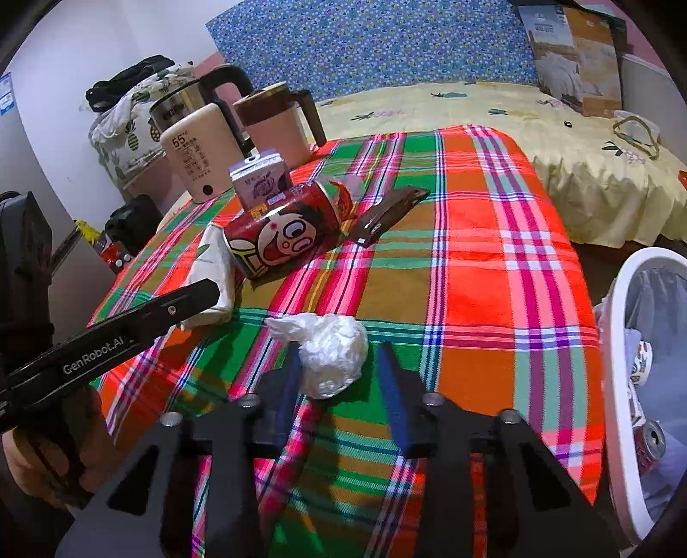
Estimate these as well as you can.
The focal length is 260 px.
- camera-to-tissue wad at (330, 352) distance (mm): 109
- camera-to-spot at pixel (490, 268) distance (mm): 147
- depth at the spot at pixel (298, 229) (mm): 188
